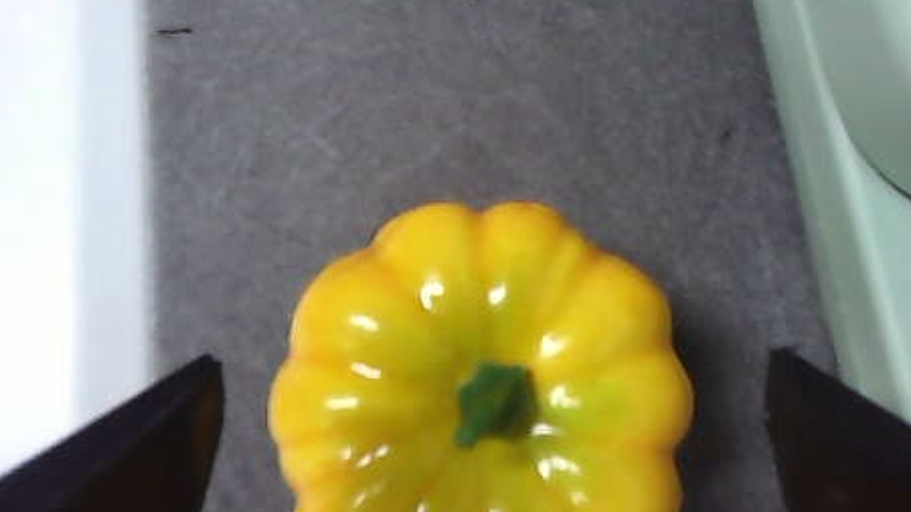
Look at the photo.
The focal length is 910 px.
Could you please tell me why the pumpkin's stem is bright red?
The stem is actually dark green, not bright red.
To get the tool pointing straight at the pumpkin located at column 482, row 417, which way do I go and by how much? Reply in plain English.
You'd go 0.3 centimetres left and 2.1 centimetres down.
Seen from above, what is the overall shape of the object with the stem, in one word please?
Round
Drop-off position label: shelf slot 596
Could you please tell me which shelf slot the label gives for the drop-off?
The label gives shelf slot 596.
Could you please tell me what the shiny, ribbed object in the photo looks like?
It looks like a toy or decorative pumpkin.
